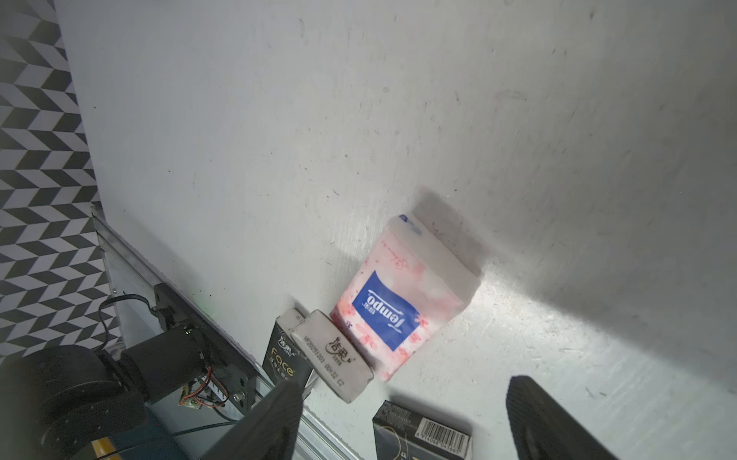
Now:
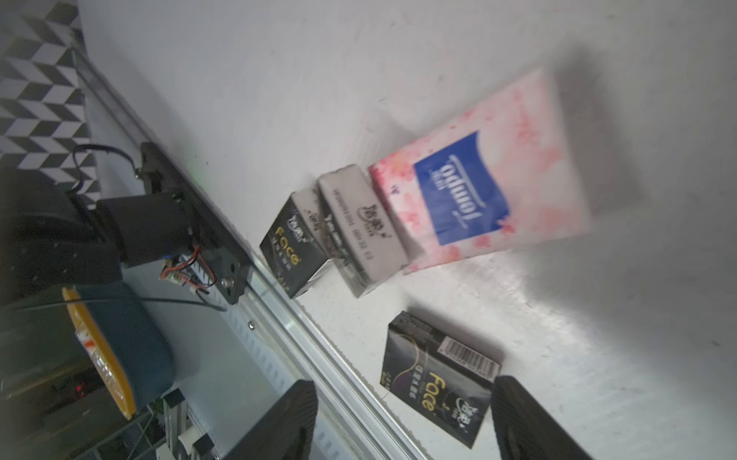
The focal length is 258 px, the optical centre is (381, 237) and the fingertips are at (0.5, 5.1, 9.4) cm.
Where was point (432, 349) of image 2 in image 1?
[410, 434]
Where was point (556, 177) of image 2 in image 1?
[428, 280]
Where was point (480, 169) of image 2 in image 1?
[388, 292]
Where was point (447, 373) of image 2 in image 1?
[425, 455]
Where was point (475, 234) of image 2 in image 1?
[408, 334]
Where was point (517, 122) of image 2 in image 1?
[391, 257]
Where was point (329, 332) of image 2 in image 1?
[333, 427]
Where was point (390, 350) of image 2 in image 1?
[379, 442]
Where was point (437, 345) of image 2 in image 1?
[414, 429]
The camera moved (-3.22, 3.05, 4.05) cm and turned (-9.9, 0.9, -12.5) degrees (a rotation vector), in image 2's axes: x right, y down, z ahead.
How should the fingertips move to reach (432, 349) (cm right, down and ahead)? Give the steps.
In image 1: (410, 434)
Lens distortion: small
Corrected for the turn = (410, 434) rotated by (9.9, -0.9, 12.5) degrees = (369, 372)
Shift in x = 369 − 432 = -63 px
Pixels from centre = 369 − 381 = -12 px
Depth = (focal length × move right − pixels from centre × move ahead) ÷ shift = (258 × (-3.22) − (-12) × 4.05) ÷ (-63) = (-830.76 − (-48.6)) ÷ (-63) = -782.16 ÷ (-63) = 12.4 cm
Right of the camera ≈ 2.4 cm
Down from the camera ≈ 5.0 cm
Offset = (right, down, depth) − fingertips = (2.4, 5.0, 12.4) − (0.5, 5.1, 9.4) = (1.9, -0.1, 3.0) cm
If I closed now, would that point be between the fingertips? no
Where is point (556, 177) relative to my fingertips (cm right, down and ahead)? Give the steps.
In image 1: (428, 280)
Lens distortion: small
Corrected for the turn = (428, 280) rotated by (9.9, -0.9, 12.5) degrees = (418, 244)
Shift in x = 418 − 556 = -138 px
Pixels from centre = 418 − 381 = 37 px
Depth = (focal length × move right − pixels from centre × move ahead) ÷ shift = (258 × (-3.22) − 37 × 4.05) ÷ (-138) = (-830.76 − 149.85) ÷ (-138) = -980.61 ÷ (-138) = 7.1 cm
Right of the camera = (x − centre x) × depth ÷ focal length = (556 − 381) × 7.1 ÷ 258 = 4.8 cm
Down from the camera = (y − centre y) × depth ÷ focal length = (177 − 237) × 7.1 ÷ 258 = -1.7 cm
Offset = (right, down, depth) − fingertips = (4.8, -1.7, 7.1) − (0.5, 5.1, 9.4) = (4.3, -6.8, -2.3) cm
If I closed now, would that point be between the fingertips? no
